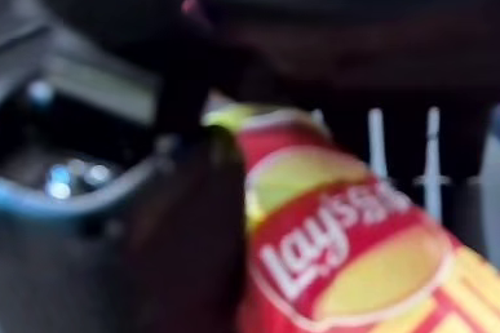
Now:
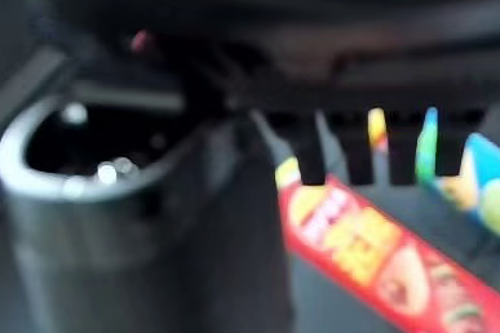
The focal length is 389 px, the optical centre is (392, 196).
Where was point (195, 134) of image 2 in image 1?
on the gripper
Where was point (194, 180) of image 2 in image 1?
on the gripper
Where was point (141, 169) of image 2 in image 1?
on the gripper
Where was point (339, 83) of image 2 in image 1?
on the gripper
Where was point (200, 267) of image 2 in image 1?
on the gripper
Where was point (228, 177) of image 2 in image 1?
on the gripper
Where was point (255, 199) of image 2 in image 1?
on the gripper
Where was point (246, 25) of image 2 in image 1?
on the gripper
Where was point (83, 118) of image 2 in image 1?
on the gripper
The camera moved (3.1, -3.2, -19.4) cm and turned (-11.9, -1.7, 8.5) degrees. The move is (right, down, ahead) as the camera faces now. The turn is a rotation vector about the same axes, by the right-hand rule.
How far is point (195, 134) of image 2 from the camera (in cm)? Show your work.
In image 1: it moves with the camera, so can't triangulate
Depth ≈ 6.1 cm
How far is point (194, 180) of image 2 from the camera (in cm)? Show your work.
In image 1: it moves with the camera, so can't triangulate
Depth ≈ 6.1 cm
